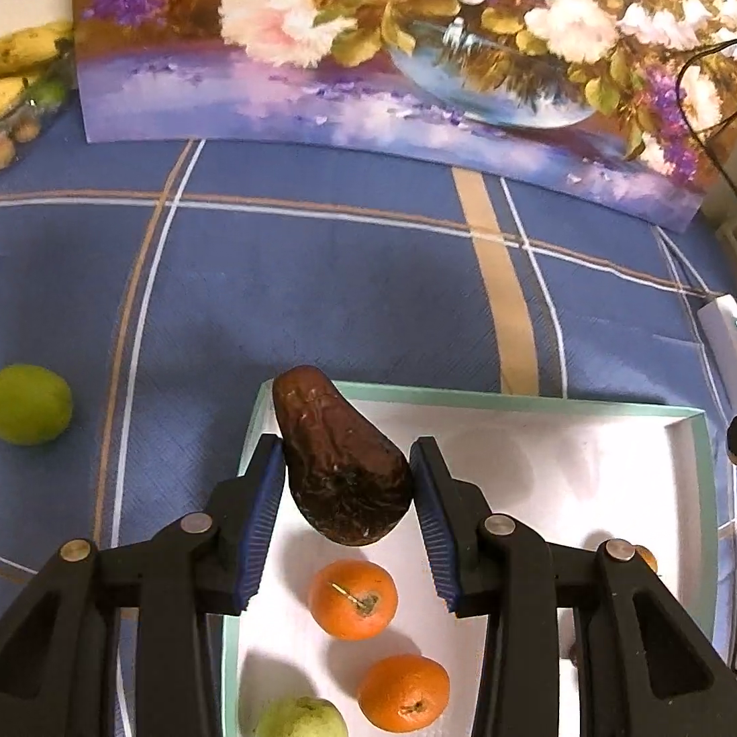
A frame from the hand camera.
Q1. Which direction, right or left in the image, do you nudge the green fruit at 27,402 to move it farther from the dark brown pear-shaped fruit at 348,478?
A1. left

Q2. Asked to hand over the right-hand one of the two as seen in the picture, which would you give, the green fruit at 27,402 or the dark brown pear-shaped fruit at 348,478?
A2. the dark brown pear-shaped fruit

